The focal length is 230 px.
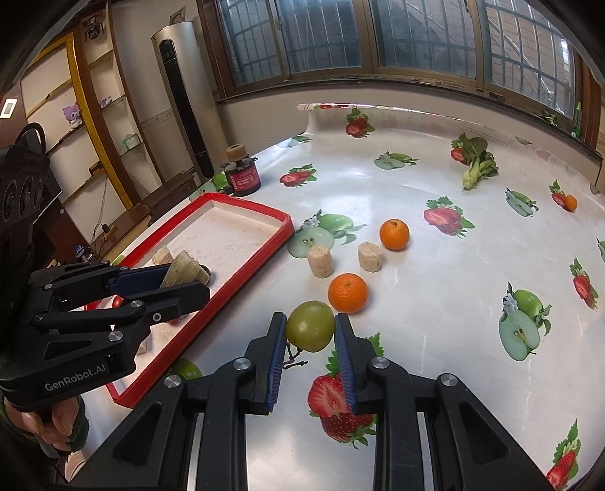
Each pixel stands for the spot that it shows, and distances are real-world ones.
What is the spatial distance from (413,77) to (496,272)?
1252 mm

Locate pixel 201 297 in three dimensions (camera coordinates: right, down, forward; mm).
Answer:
(-66, 23, 131)

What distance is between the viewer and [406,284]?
0.723ft

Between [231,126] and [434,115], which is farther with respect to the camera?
[231,126]

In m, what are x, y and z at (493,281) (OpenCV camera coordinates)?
(0.206, 0.024, 0.198)

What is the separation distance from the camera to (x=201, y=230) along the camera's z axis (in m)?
0.343

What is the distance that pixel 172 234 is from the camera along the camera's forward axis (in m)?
0.344

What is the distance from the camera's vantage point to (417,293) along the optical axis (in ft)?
0.693

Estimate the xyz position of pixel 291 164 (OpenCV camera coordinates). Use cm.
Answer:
(-3.6, -20.5, 46.7)

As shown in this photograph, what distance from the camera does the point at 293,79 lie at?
51.24 inches

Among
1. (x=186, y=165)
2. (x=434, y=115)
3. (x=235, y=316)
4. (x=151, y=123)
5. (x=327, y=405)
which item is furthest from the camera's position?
(x=186, y=165)

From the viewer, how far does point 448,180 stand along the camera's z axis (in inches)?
13.56

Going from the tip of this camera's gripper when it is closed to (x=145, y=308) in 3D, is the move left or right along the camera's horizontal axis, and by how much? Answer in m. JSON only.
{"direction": "left", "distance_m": 0.084}

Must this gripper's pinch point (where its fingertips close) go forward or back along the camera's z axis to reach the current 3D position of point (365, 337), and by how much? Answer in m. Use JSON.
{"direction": "forward", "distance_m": 0.063}

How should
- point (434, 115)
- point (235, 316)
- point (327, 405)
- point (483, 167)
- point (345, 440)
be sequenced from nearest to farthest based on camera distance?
point (345, 440) → point (327, 405) → point (235, 316) → point (483, 167) → point (434, 115)

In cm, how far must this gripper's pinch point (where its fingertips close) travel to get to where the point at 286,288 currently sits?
11.8

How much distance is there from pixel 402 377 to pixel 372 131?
1.874 ft

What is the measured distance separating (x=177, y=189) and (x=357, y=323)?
1.532 metres

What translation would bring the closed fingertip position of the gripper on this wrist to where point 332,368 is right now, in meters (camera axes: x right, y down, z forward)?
(0.019, 0.054, 0.049)

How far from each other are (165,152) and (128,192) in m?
0.500

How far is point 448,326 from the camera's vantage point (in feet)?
0.593

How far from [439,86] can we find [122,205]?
2487 millimetres

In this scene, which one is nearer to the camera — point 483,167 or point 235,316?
point 235,316

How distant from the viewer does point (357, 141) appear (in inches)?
19.69

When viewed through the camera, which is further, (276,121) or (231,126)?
(231,126)

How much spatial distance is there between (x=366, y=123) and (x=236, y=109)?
5.499 feet

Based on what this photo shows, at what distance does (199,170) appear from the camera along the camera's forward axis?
5.884 feet
